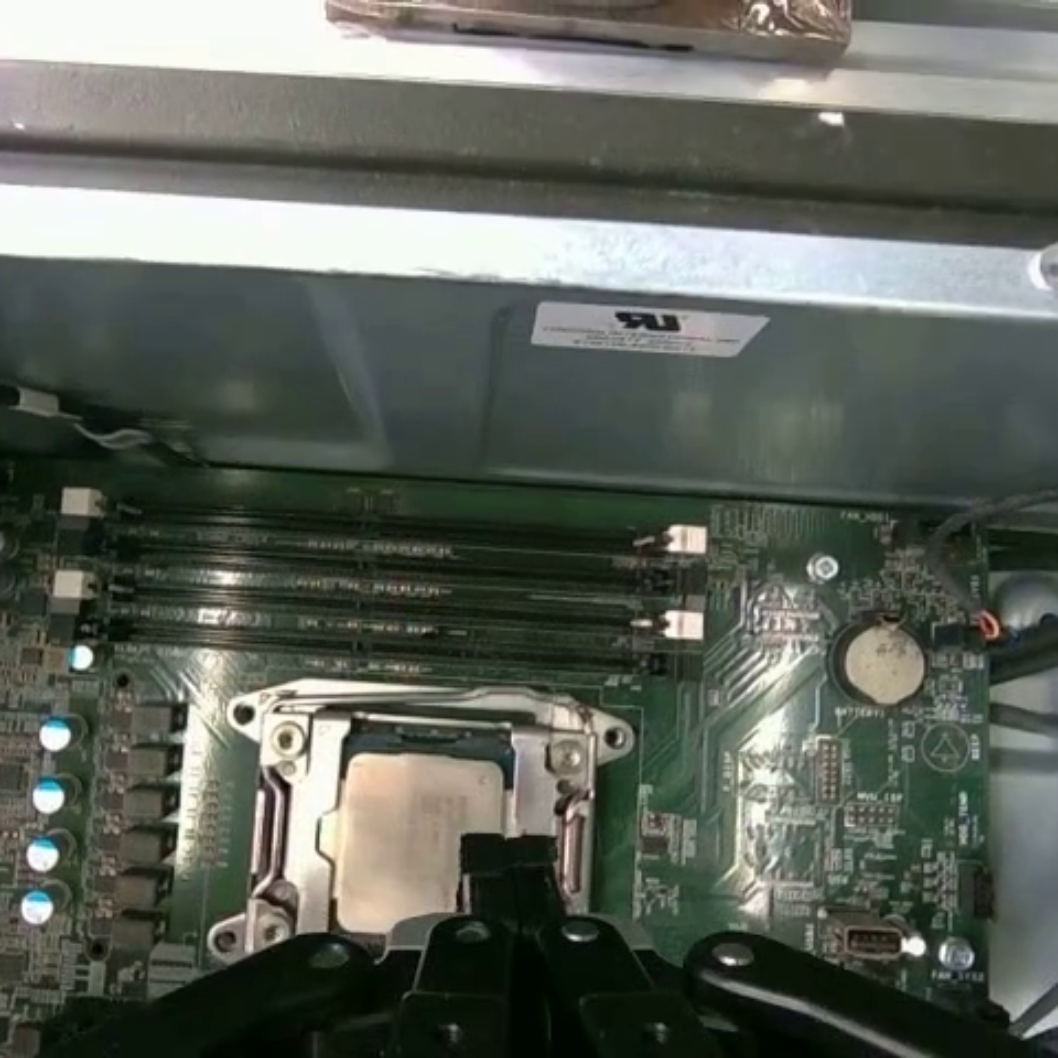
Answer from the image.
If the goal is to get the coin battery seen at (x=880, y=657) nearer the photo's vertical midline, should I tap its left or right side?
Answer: right
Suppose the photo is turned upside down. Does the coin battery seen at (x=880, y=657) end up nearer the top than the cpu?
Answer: no
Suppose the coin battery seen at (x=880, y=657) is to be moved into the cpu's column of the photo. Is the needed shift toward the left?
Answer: yes
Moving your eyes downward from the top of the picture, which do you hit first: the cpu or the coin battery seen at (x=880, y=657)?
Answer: the coin battery
